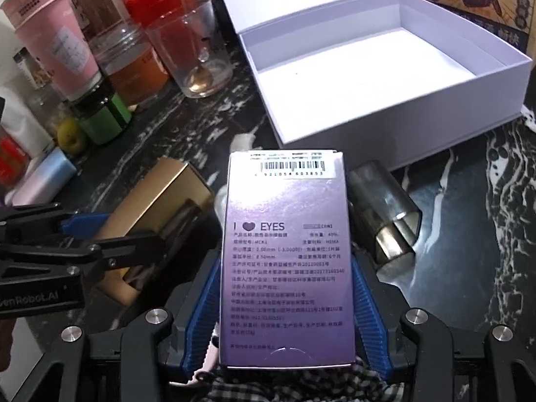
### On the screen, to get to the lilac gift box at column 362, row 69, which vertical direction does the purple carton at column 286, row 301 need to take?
up

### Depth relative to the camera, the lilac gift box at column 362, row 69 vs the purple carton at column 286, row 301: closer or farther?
farther

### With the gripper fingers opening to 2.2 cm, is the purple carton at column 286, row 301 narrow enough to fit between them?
No

